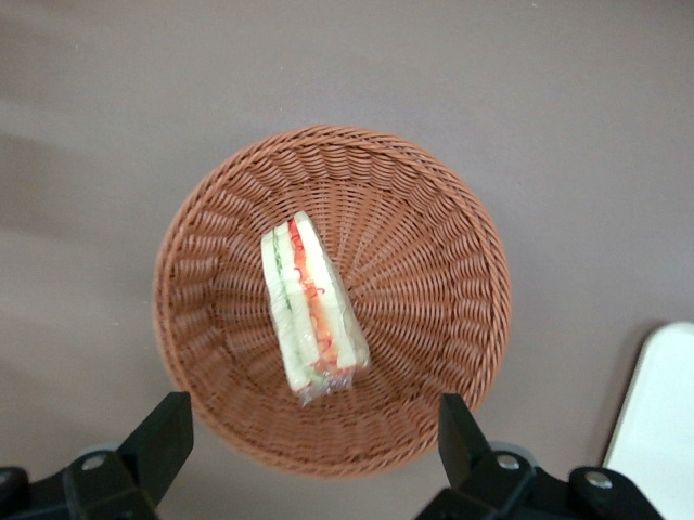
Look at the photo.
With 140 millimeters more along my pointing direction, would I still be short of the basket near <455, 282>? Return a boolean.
true

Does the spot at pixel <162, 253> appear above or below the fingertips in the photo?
above

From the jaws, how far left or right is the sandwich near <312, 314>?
13 millimeters left

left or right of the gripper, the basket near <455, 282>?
right

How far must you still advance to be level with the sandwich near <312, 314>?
127 millimeters

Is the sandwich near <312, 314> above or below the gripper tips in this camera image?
above

